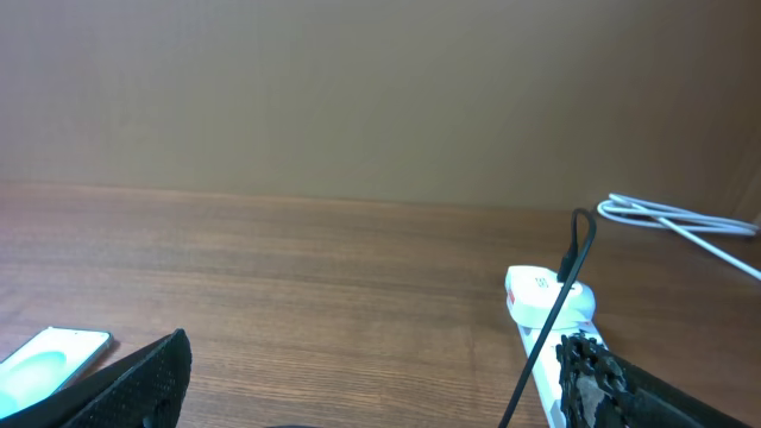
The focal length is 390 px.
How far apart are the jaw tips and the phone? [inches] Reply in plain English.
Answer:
The distance separating the phone from the fingertips is 14.2 inches.
